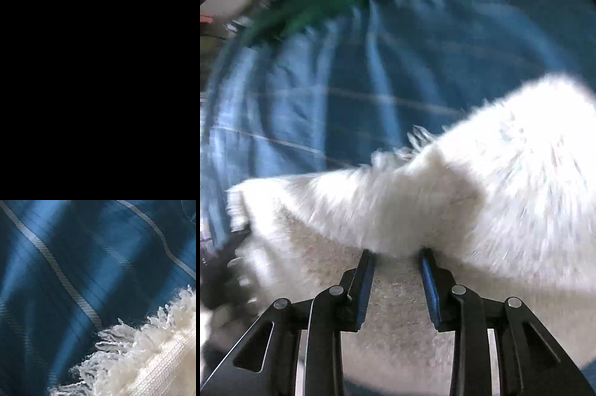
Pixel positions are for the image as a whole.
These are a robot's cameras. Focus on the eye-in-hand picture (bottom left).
Q: Of the two, pixel <110, 211> and pixel <167, 331>, which is closest to the camera? Answer in a sentence.
A: Measured from the camera, the closer of pixel <110, 211> and pixel <167, 331> is pixel <167, 331>.
Q: Which is further into the scene, pixel <35, 255> or pixel <181, 371>? Answer in a sentence.
A: Between pixel <35, 255> and pixel <181, 371>, the object deeper in the scene is pixel <35, 255>.
Q: So how far away from us is pixel <43, 347> in this picture? Answer in a sentence.
A: Pixel <43, 347> appears at a camera distance of 9.5cm.
Q: Range to pixel <72, 393>? Answer in a sentence.
A: In this image, the depth of pixel <72, 393> is roughly 8.6cm.
Q: How far would I have to move to get from pixel <35, 255> to pixel <35, 360> in a straight line? Answer in a sentence.
A: distance from pixel <35, 255> to pixel <35, 360> is roughly 5.4cm
Q: How far apart, point to point, are pixel <43, 347> and pixel <167, 331>? Answer in a sentence.
A: A straight line from pixel <43, 347> to pixel <167, 331> would be 5.7cm long.
Q: Depth of pixel <35, 360> from the viewer? Answer in a sentence.
A: The picture puts pixel <35, 360> at a depth of 9.3cm.
